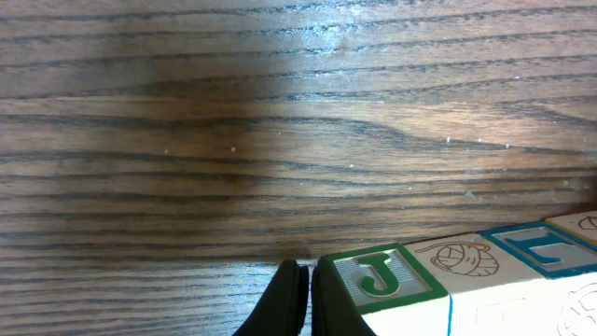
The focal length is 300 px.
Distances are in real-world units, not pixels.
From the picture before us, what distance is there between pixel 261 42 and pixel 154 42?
28 millimetres

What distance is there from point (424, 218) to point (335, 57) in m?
0.07

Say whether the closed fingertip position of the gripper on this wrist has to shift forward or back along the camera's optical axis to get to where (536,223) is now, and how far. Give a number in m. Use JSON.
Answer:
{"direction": "forward", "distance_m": 0.022}

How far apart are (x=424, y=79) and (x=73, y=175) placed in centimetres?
10.9

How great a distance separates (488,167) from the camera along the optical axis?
0.357ft

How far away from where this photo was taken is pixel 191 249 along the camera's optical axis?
0.10 m

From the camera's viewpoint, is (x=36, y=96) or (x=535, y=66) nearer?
(x=36, y=96)

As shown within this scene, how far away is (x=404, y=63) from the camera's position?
0.306 ft

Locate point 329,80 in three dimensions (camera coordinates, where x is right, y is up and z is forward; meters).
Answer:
(0.009, 0.026, 0.091)

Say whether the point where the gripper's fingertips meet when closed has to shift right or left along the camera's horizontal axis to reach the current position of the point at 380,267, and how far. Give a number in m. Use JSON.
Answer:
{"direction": "right", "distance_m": 0.027}

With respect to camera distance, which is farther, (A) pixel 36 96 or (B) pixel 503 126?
(B) pixel 503 126

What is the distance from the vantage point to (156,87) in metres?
0.08

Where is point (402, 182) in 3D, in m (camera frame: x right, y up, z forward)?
(0.035, -0.005, 0.104)

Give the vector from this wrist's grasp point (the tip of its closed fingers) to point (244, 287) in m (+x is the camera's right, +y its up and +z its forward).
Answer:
(-0.018, -0.007, 0.009)

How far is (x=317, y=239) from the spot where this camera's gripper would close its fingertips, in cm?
1.5

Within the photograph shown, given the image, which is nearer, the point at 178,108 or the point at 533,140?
the point at 178,108

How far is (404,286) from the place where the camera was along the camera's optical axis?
90 mm

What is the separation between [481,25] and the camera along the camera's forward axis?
9.5cm

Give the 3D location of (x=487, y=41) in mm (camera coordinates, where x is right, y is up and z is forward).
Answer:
(60, 41, 96)

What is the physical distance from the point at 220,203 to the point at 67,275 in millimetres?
52

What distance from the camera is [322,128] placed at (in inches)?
3.71

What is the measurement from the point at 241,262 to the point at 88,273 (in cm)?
4.7

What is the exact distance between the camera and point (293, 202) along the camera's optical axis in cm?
9.9

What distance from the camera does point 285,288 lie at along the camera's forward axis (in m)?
0.07

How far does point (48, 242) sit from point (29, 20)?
0.06 m
